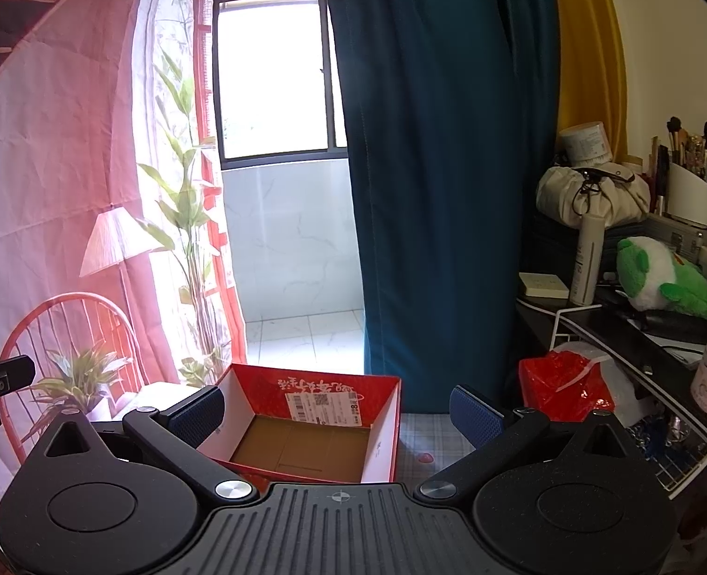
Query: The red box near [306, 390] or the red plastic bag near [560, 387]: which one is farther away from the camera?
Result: the red box
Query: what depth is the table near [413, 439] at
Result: 580 mm
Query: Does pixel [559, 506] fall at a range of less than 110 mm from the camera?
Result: yes
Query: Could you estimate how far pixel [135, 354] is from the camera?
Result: 707 mm
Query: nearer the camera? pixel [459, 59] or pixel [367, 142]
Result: pixel [459, 59]
